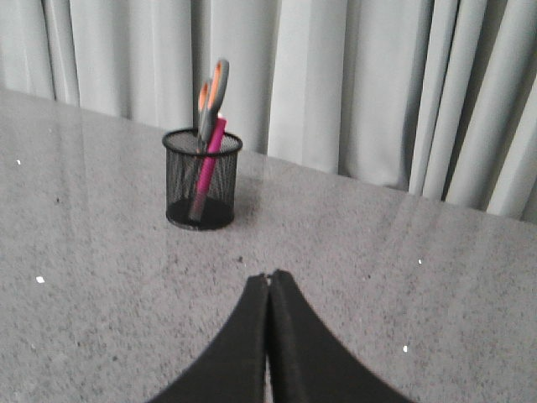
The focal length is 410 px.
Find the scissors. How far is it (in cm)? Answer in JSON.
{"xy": [213, 88], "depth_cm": 46.8}
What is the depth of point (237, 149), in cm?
45.1
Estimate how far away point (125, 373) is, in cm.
29.0
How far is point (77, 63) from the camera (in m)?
0.815
